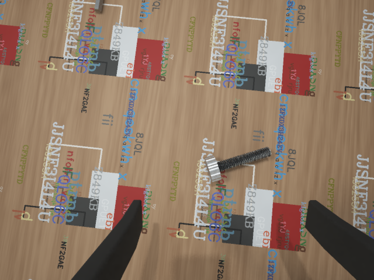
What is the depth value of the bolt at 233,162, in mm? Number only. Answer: 203
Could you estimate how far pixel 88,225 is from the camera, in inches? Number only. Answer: 8.4
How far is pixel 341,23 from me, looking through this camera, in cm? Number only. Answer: 23.0
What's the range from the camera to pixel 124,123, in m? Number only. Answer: 0.223
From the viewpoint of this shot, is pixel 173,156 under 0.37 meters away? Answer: Yes
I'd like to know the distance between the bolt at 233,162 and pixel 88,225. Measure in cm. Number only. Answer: 15.0
